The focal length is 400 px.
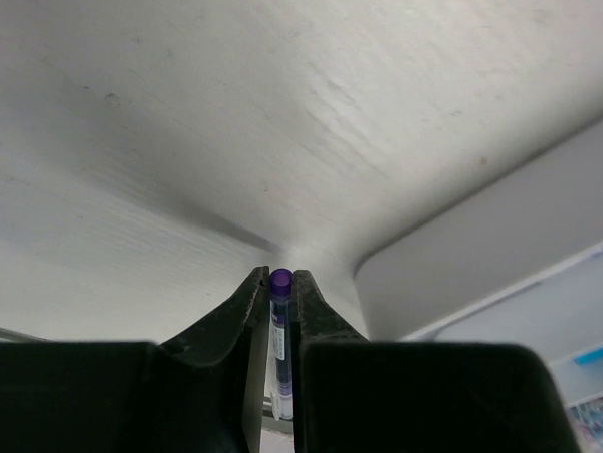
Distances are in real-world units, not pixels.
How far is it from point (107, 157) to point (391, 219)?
105 millimetres

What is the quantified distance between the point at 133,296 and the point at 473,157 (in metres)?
0.150

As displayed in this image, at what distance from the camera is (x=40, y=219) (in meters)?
0.138

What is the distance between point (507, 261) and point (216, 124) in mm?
102

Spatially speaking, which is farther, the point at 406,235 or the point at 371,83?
the point at 406,235

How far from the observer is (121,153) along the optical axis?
0.125 m

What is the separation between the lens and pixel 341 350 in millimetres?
34

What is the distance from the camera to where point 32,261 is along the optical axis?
15.1cm

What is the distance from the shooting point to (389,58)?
0.377 feet

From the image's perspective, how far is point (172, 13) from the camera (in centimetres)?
10.0

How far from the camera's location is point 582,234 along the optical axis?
0.118m

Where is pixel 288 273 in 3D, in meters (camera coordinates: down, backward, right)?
(0.018, -0.148, -0.005)

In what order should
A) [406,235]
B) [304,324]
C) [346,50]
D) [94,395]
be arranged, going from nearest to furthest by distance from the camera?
1. [94,395]
2. [304,324]
3. [346,50]
4. [406,235]

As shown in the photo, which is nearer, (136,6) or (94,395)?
(94,395)

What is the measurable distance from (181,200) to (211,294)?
0.054m

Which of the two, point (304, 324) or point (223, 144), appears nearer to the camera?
point (304, 324)

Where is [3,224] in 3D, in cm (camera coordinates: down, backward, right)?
(-0.1, -13.8, -10.6)

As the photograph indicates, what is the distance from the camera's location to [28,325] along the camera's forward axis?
6.96 inches

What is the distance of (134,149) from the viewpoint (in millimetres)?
124

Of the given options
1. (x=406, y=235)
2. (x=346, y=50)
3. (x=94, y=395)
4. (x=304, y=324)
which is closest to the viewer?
(x=94, y=395)

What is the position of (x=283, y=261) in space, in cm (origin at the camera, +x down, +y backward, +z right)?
(1.5, -16.7, -0.7)

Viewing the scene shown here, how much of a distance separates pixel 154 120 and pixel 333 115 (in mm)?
55

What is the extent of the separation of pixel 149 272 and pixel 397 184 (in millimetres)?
105
